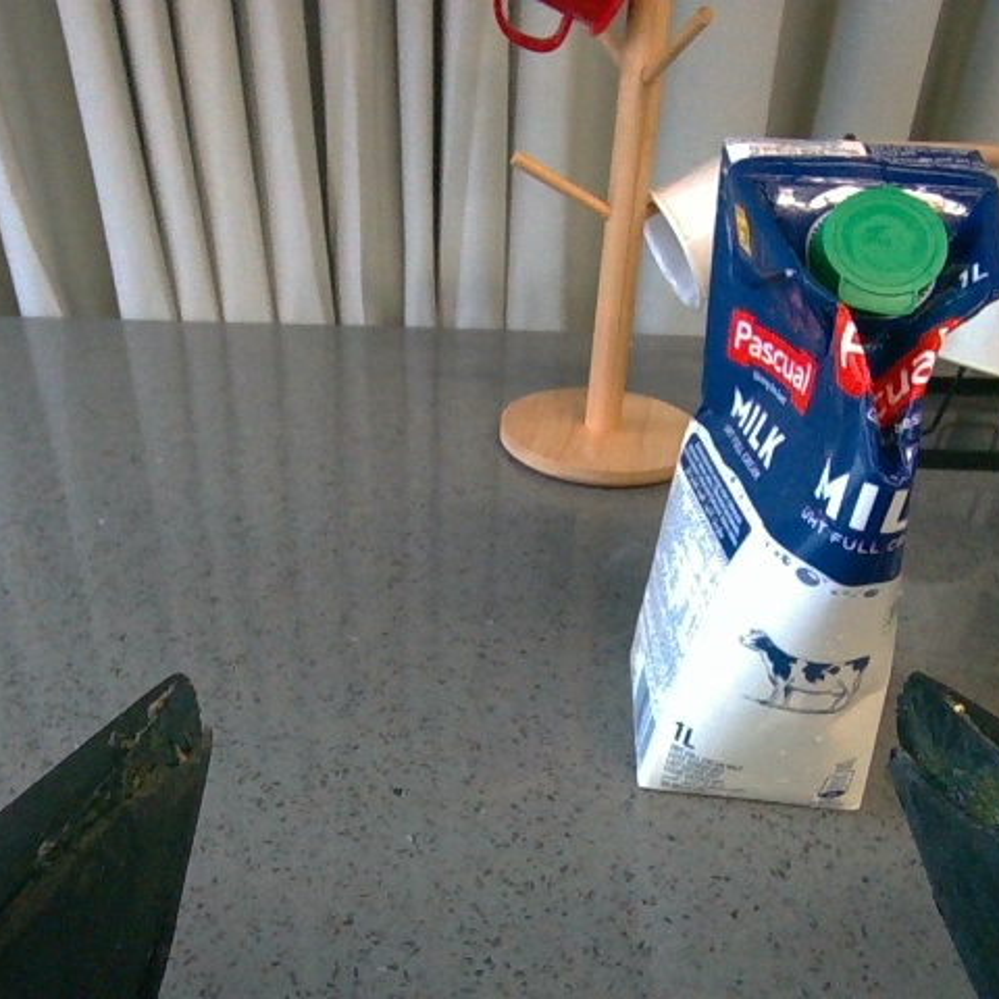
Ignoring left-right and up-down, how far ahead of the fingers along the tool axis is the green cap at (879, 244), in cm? 12.8 cm.
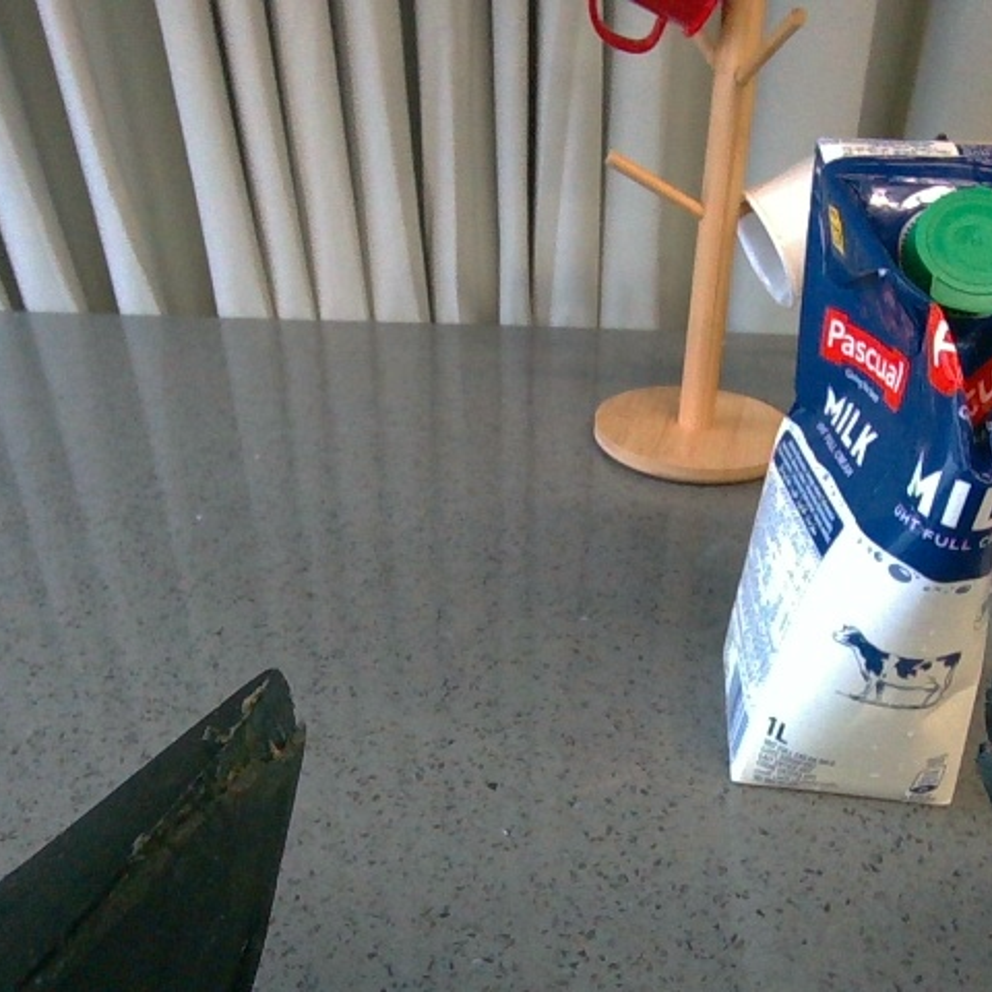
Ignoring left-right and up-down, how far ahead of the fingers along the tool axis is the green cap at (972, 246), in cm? 12.7 cm.
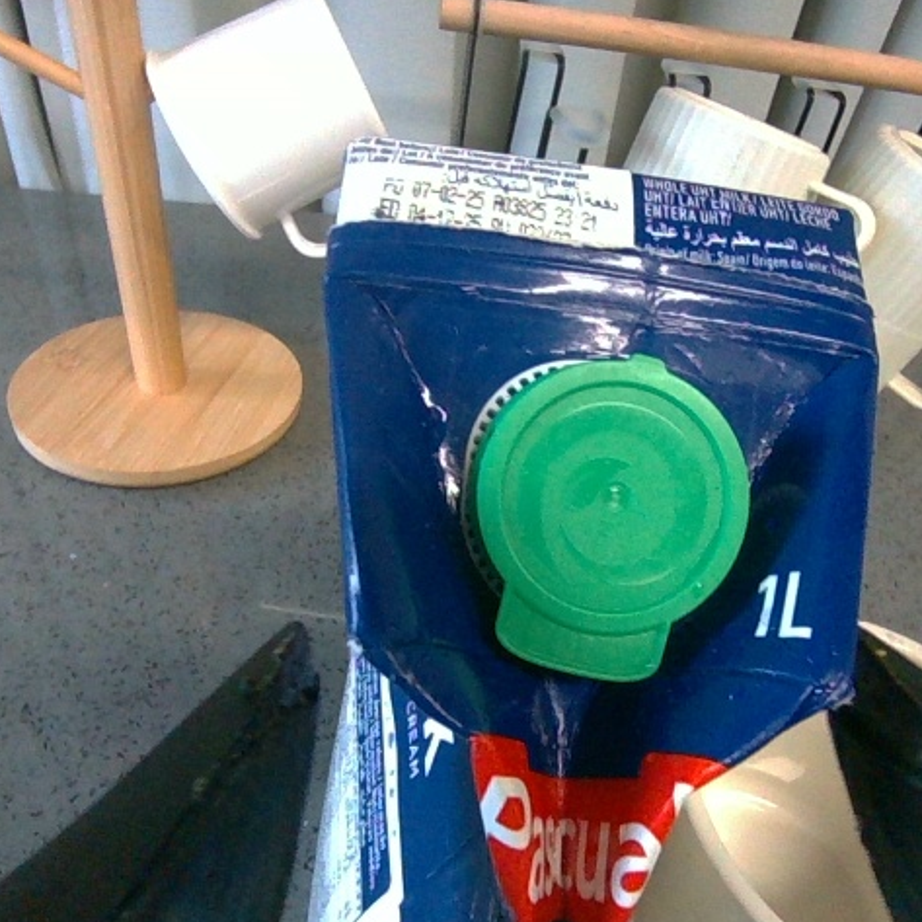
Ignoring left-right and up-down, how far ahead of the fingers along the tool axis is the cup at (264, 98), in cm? 21.7 cm.
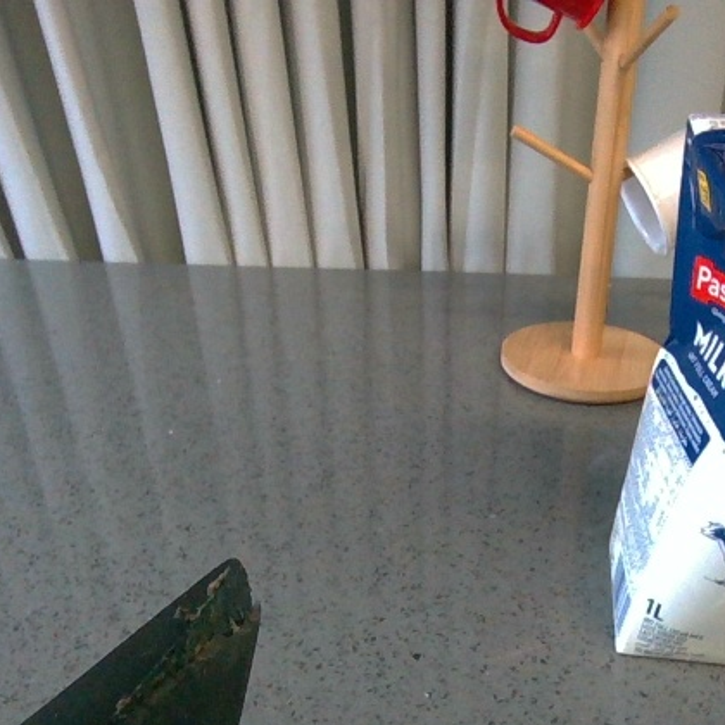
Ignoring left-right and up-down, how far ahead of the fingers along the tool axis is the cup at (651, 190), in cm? 37.0 cm.
